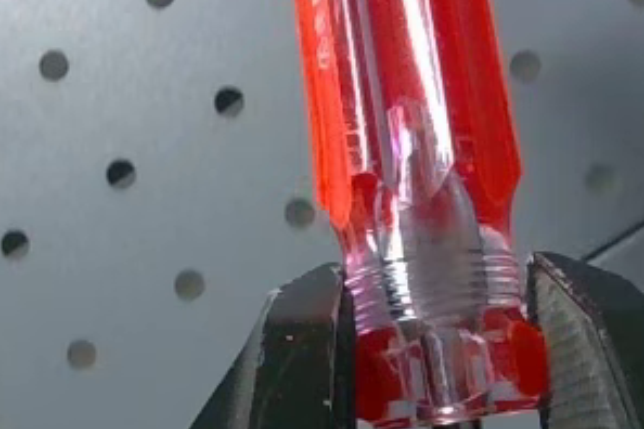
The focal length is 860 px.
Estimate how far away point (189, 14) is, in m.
0.197
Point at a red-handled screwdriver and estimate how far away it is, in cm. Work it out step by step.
Location: (415, 146)
Endpoints: (337, 231), (509, 207)
Size in the image = √((509 − 337)² + (231 − 207)²) = 174 px
Real size ≈ 2.0 cm
Distance from the camera = focal length × real size ÷ size in the image = 860 × 2.0 ÷ 174 = 9.9 cm
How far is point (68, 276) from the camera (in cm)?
19.7
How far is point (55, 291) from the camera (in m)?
0.197
